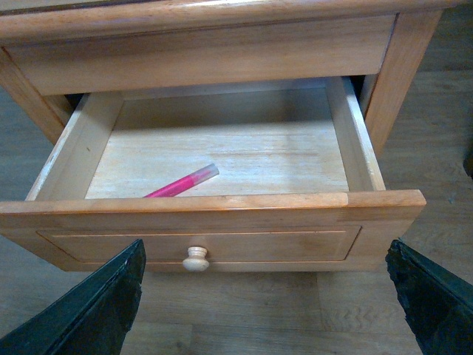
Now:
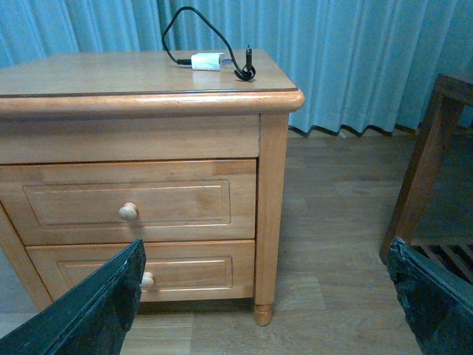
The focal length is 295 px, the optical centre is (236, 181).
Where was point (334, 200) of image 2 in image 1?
[411, 97]
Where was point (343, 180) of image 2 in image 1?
[423, 70]
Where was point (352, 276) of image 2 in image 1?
[429, 188]
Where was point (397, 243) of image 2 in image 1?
on the gripper
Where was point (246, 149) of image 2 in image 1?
[363, 65]
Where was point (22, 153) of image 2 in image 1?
[84, 80]
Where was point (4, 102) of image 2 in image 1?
[53, 17]
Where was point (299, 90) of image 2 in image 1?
out of view
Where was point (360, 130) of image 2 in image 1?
out of view
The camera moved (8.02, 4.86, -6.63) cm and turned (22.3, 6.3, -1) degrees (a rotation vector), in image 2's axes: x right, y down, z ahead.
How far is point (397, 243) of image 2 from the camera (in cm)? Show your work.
Same point in image 1: it moves with the camera, so can't triangulate
Depth by eye ≈ 9.6 cm
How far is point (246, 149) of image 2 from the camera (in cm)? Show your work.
Same point in image 1: (363, 65)
Lens distortion: small
Corrected for the turn = (363, 65) rotated by (-22.3, -6.3, 1) degrees = (320, 189)
Shift in x = 320 − 246 = 74 px
Pixels from centre = 320 − 236 = 84 px
Depth = (focal length × move right − pixels from centre × move ahead) ÷ shift = (295 × 8.02 − 84 × (-6.63)) ÷ 74 = (2365.9 − (-556.92)) ÷ 74 = 2922.82 ÷ 74 = 39.5 cm
